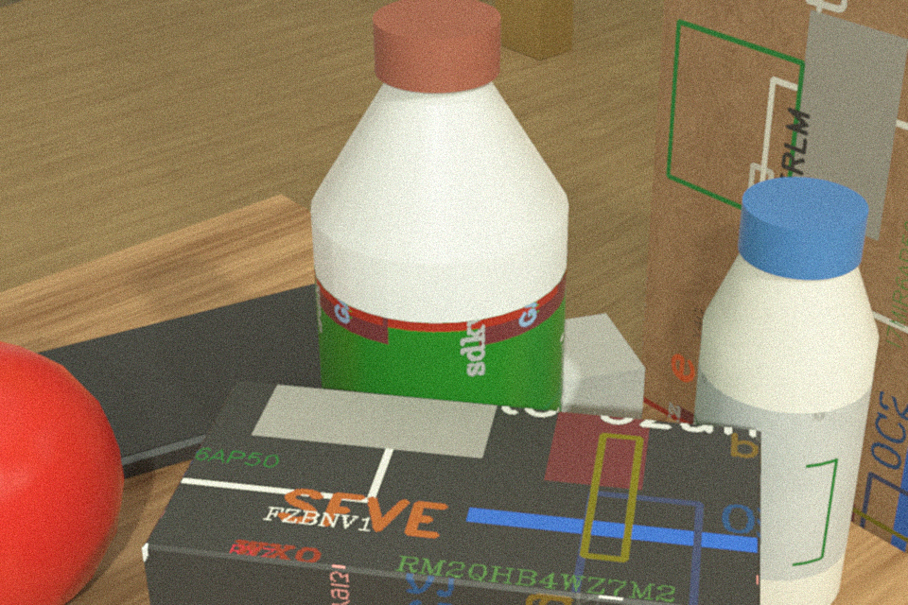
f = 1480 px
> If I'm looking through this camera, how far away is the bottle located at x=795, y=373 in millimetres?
358 millimetres
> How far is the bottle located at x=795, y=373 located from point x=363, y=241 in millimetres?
109 millimetres
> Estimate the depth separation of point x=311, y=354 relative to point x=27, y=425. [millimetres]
137 millimetres
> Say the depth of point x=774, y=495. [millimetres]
376 millimetres
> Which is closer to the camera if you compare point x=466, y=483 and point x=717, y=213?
Point x=466, y=483
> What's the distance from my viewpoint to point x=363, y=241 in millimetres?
348 millimetres
